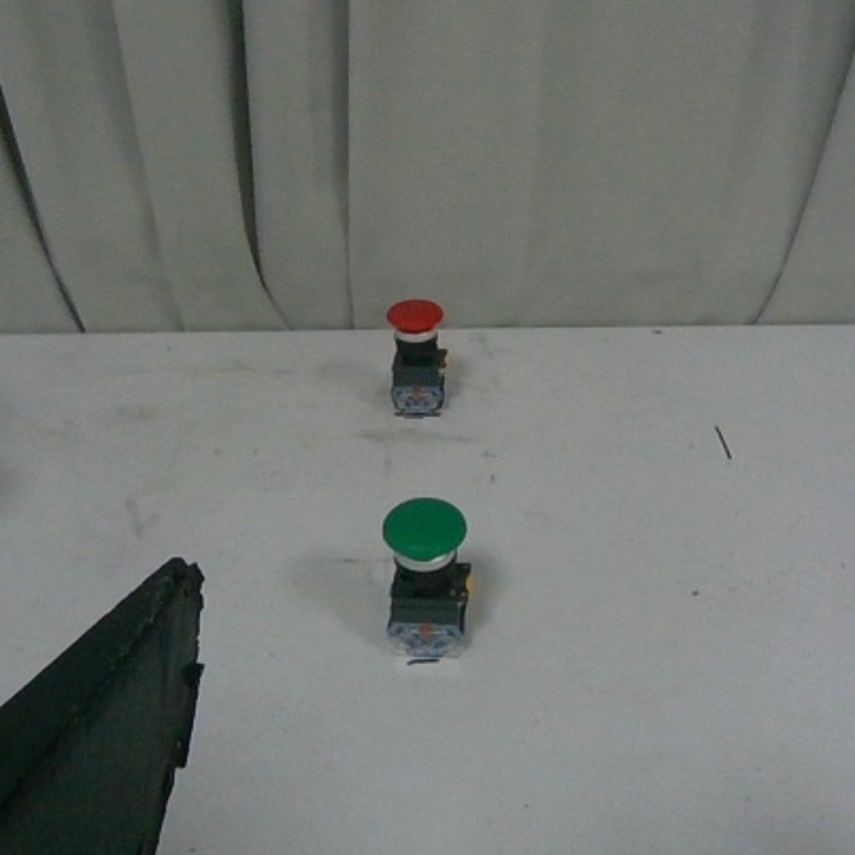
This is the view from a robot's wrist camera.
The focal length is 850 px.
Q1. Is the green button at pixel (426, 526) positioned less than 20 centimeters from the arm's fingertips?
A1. Nope.

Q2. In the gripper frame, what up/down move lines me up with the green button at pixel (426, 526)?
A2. Down 18.4 centimeters.

